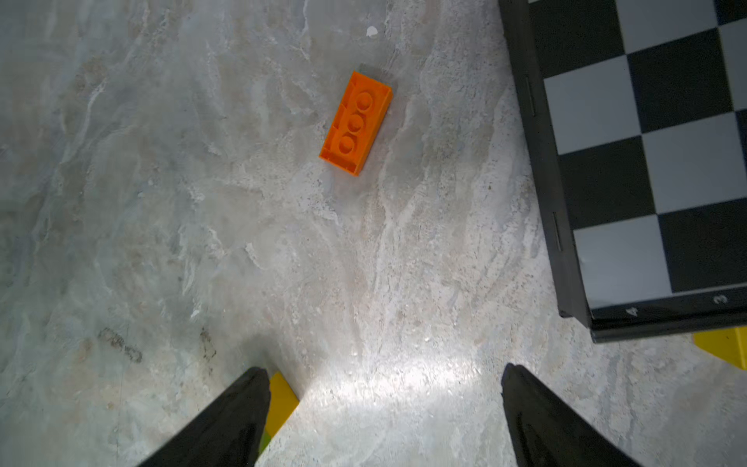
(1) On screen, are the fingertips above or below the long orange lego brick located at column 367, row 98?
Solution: Below
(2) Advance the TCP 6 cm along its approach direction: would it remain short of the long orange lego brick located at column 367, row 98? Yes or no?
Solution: Yes
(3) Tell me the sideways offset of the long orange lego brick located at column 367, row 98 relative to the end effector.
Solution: Left: 0.5 in
